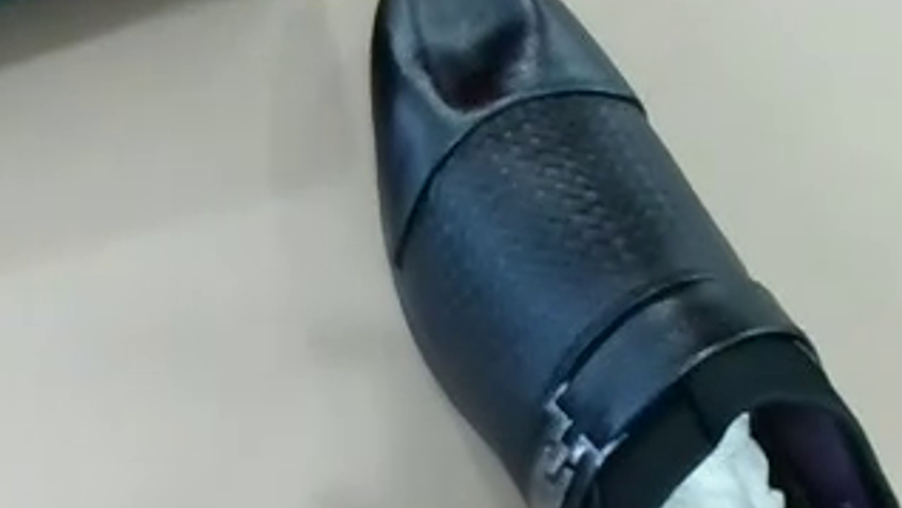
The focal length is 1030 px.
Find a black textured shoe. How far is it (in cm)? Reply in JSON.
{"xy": [585, 313], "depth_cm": 25.9}
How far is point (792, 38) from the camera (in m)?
0.345
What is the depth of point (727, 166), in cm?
33.9
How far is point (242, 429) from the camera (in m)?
0.313
